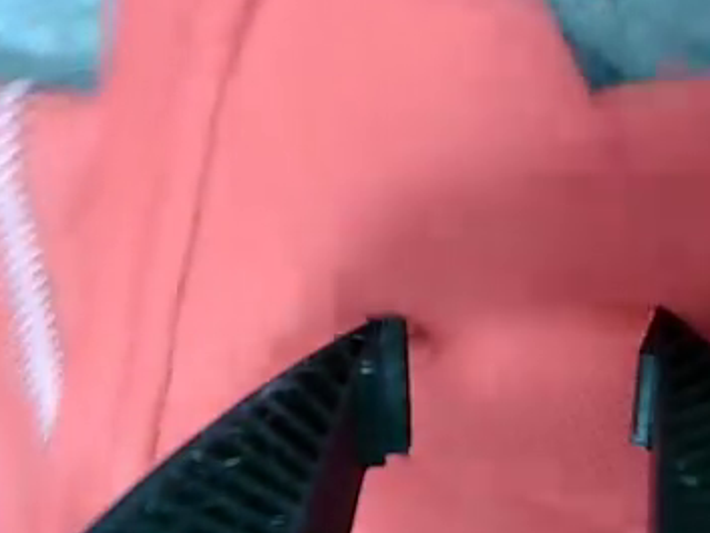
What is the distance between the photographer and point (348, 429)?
0.376 feet

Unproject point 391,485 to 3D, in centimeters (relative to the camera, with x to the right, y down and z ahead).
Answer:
(0.6, 3.4, 14.5)

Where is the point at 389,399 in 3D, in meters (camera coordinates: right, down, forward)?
(0.005, 0.018, 0.123)

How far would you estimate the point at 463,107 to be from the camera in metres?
0.116

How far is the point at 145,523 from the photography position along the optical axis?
94mm

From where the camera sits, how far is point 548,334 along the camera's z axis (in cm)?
13.0

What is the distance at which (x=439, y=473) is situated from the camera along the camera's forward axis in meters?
0.143

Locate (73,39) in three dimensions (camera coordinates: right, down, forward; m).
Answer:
(-0.039, -0.031, 0.128)

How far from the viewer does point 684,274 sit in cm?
12.1

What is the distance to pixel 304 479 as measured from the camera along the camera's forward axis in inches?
3.91

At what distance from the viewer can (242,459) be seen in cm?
10.2

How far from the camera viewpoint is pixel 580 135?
0.376 ft
